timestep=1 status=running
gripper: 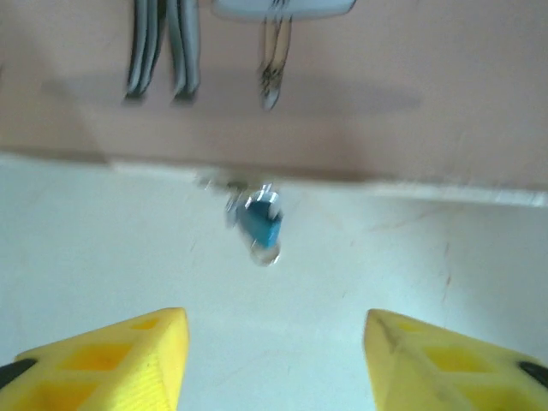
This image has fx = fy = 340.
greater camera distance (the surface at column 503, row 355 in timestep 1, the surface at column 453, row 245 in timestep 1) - The surface at column 453, row 245 in timestep 1.
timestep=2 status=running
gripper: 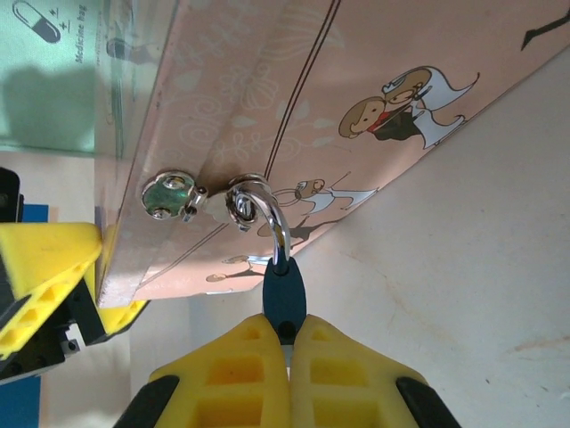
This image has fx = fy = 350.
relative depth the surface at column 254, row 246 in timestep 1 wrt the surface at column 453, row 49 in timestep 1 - 9.8 centimeters.
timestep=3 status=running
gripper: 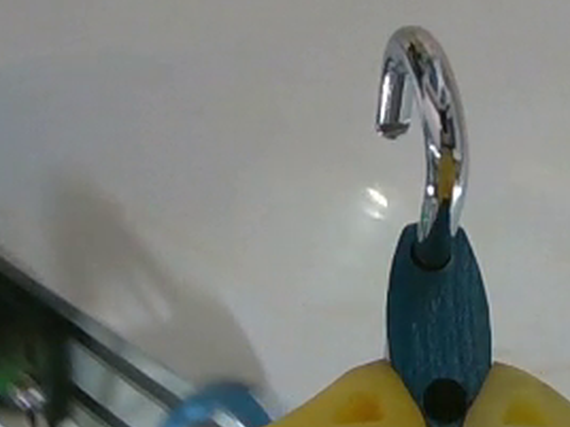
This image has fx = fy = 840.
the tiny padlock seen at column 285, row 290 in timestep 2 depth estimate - 9.4 centimeters.
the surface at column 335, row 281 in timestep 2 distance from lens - 15.0 centimeters.
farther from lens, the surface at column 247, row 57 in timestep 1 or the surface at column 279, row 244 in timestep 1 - The surface at column 279, row 244 in timestep 1.
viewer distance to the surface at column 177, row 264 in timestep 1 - 18.9 centimeters.
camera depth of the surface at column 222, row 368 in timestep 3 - 29.5 centimeters.
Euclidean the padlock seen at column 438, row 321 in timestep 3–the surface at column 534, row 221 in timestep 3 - 10.5 centimeters.
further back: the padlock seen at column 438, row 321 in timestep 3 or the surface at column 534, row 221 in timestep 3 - The surface at column 534, row 221 in timestep 3.
